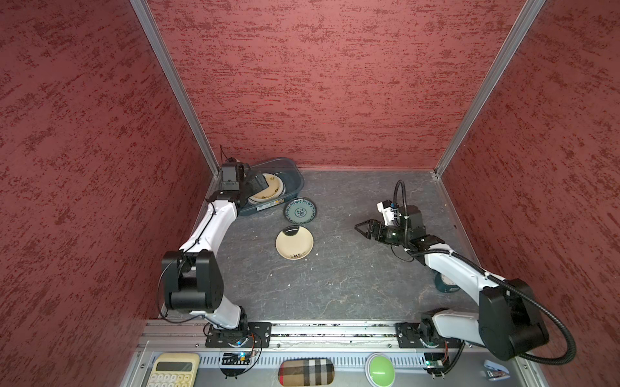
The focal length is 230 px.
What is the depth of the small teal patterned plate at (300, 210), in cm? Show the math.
Physical span ≈ 14.0 cm
Opposite edges: (293, 223), (306, 197)
Apparent span = √((306 − 293)² + (223 − 197)²) = 29 px
Depth = focal length × physical span / apparent span = 230 × 14.0 / 29 = 111.0 cm
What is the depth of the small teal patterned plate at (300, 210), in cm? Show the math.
Physical span ≈ 15.1 cm
Opposite edges: (285, 203), (314, 217)
Apparent span = √((314 − 285)² + (217 − 203)²) = 32 px
Depth = focal length × physical span / apparent span = 230 × 15.1 / 32 = 108.5 cm
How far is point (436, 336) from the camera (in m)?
0.65
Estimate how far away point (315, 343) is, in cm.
74.1
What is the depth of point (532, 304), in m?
0.41
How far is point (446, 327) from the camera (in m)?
0.61
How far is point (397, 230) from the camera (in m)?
0.75
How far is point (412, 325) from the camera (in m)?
0.77
